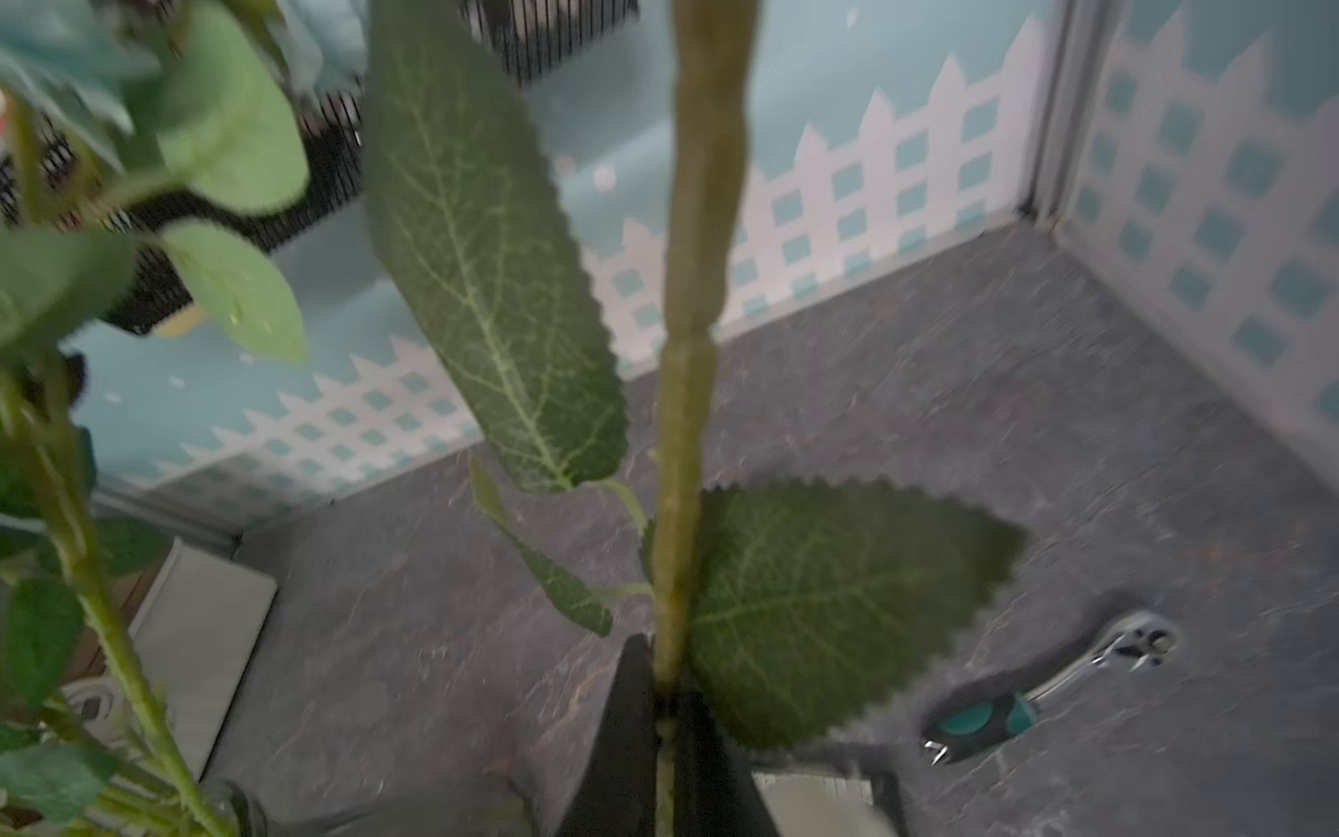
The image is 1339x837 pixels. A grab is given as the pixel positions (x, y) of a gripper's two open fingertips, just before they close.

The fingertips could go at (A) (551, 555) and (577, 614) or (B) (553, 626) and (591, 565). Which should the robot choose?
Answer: B

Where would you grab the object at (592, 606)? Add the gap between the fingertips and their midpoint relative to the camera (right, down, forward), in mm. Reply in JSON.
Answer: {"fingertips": [[551, 619], [586, 564]], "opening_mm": 45, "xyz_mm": [-70, 134, 364]}

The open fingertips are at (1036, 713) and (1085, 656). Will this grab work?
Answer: No

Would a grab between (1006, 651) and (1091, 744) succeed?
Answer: Yes

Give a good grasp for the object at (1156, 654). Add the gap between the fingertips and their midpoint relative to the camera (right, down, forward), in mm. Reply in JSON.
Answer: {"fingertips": [[1020, 668], [1067, 731]], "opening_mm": 33, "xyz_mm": [232, 164, 282]}

